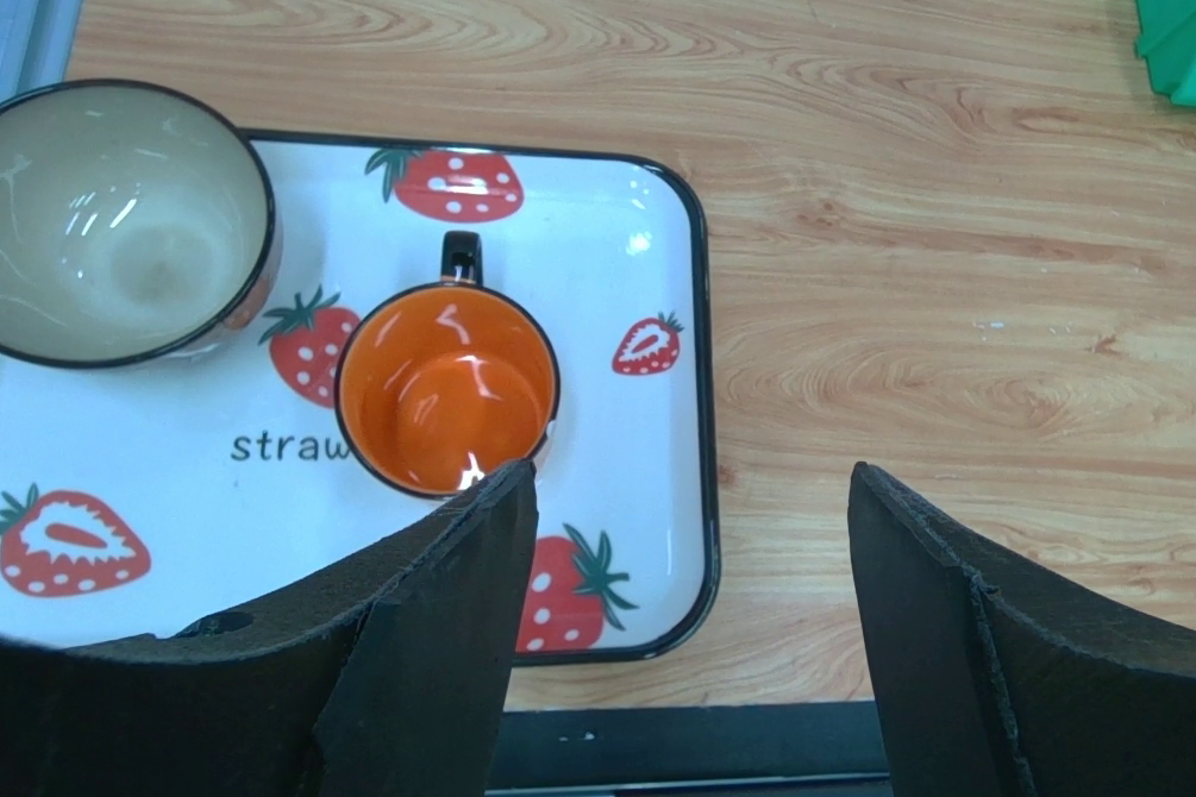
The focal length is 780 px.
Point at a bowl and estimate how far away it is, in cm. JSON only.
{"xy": [100, 221], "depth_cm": 35.0}
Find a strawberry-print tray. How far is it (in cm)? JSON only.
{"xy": [143, 491], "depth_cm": 35.3}
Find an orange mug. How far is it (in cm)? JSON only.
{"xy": [450, 364], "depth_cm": 38.2}
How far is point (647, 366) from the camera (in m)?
0.41
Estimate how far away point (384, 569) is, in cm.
9.1
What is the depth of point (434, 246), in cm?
40.9
